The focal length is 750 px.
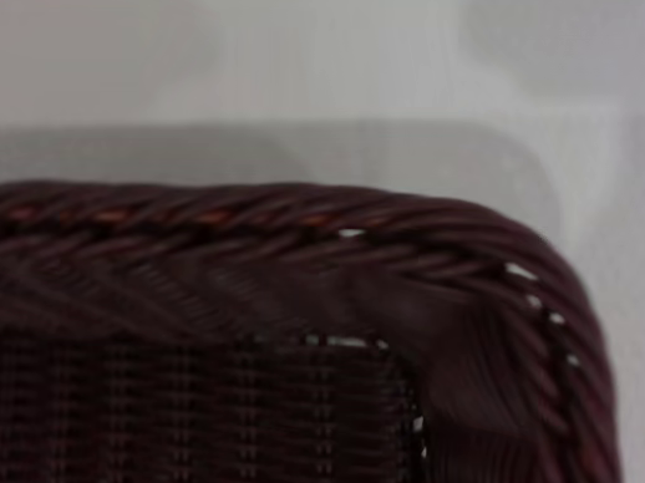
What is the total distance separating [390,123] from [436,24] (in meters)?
0.042

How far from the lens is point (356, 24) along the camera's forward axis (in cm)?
29.2

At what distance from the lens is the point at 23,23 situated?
0.972ft

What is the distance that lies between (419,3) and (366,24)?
22 mm

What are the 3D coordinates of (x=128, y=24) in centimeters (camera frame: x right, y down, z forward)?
(-7.5, -8.4, 29.4)

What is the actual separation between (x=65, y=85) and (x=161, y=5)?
0.159 feet

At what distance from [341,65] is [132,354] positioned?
0.444 feet

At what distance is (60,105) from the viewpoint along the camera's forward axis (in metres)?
0.292

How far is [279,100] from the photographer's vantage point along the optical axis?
0.291 meters

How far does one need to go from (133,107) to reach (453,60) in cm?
12.4

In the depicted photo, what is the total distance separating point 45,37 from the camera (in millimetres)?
295

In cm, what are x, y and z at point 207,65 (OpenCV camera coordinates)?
(-4.4, -6.8, 29.2)

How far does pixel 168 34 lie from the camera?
0.961 ft

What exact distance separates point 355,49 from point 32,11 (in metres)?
0.127

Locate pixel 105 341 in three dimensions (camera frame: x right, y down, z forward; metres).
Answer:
(-0.081, 0.038, 0.281)

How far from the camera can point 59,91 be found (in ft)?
0.961

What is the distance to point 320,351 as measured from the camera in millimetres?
279

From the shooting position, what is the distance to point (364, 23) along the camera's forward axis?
292 millimetres
